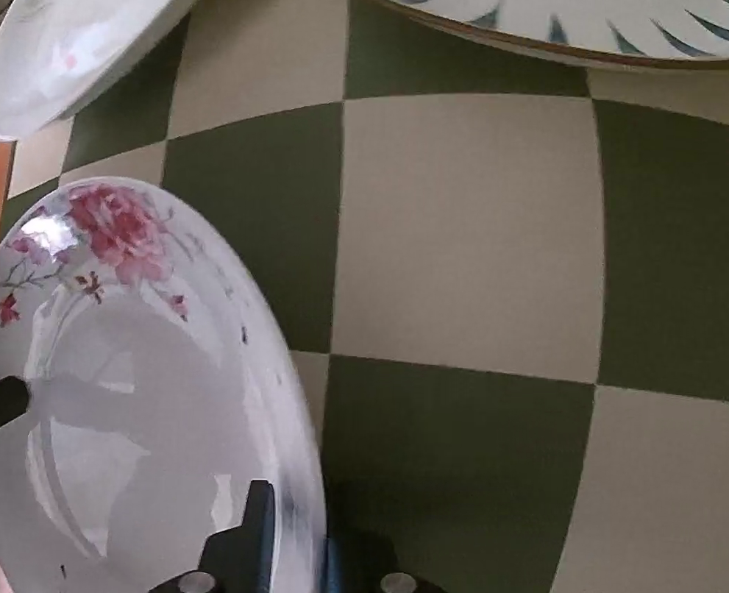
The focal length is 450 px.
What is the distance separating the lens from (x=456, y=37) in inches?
5.10

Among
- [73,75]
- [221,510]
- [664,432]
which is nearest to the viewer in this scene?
[664,432]

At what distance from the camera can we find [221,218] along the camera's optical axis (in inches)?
6.03

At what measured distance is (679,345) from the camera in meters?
0.102

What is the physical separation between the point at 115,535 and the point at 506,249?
7.63 inches

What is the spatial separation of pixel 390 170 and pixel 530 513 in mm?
106

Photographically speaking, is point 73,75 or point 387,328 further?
point 73,75

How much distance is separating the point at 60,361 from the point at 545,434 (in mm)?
197

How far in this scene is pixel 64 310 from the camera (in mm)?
169

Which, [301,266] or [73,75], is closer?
[301,266]

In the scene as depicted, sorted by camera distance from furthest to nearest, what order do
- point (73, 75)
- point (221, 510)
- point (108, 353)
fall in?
point (73, 75) > point (108, 353) > point (221, 510)

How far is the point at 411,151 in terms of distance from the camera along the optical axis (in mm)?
132

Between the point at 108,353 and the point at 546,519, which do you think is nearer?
the point at 546,519

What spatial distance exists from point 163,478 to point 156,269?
8.0 cm

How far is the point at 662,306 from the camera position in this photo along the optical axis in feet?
0.344

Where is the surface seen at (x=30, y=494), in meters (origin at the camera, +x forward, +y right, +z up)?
(0.171, -0.170, -0.096)

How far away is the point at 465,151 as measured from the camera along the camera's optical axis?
0.126 metres

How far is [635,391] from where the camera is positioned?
0.105m

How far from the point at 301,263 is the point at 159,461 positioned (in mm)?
94

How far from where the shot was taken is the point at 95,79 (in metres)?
0.146

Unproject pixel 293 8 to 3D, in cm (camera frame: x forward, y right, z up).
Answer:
(15.2, -2.2, 11.4)

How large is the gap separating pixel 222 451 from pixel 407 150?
0.114 meters

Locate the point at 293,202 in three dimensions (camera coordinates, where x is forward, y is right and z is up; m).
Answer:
(0.144, -0.022, 0.030)
